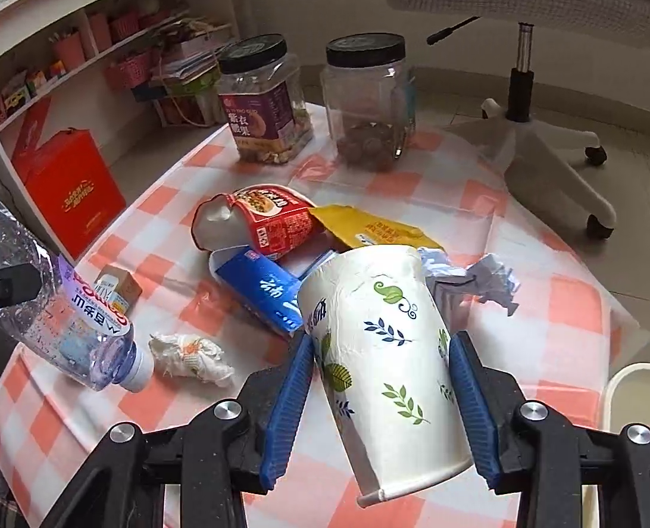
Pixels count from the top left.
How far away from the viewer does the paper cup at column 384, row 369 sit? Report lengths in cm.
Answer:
10.1
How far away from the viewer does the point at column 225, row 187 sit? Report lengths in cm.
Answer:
49.4
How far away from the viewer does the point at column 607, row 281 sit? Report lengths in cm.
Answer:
54.9
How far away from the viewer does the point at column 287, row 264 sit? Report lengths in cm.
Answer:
37.5
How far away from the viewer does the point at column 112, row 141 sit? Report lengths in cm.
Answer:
129.9
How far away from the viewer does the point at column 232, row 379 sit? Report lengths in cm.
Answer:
29.8
